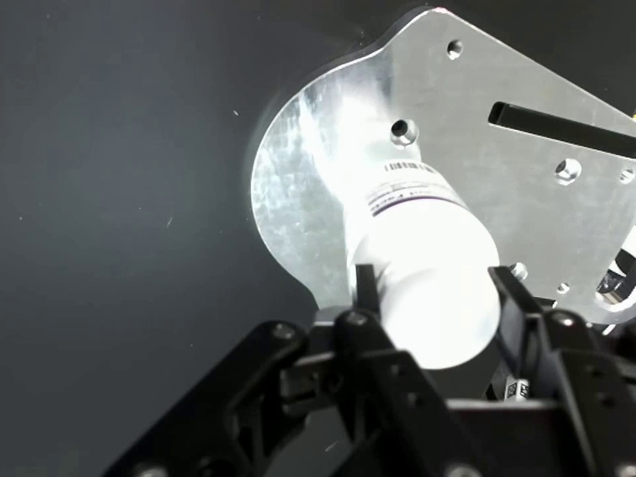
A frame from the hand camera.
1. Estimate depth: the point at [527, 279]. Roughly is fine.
Approx. 30 cm.
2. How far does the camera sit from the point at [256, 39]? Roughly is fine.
Approx. 25 cm.
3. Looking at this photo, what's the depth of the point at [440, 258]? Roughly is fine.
Approx. 16 cm.
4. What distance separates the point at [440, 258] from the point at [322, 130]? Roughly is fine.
Approx. 11 cm.
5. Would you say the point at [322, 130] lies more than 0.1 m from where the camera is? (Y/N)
Y.
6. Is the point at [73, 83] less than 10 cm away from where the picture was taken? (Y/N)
N.
